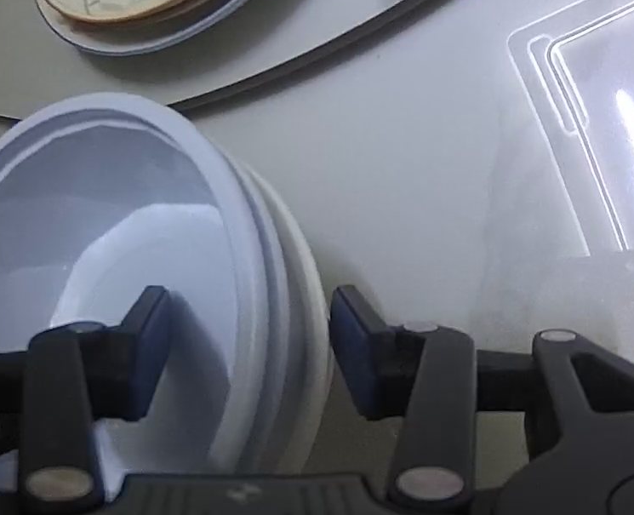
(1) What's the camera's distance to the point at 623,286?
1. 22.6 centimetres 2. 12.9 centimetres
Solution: 1.
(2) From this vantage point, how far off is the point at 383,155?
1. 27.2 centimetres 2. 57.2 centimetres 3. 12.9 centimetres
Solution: 1.
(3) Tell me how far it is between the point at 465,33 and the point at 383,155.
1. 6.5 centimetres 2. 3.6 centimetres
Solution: 1.
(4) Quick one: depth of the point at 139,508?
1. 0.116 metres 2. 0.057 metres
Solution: 2.
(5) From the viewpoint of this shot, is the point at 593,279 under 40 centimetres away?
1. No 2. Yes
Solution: 2.
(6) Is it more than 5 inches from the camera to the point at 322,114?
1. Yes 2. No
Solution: 1.
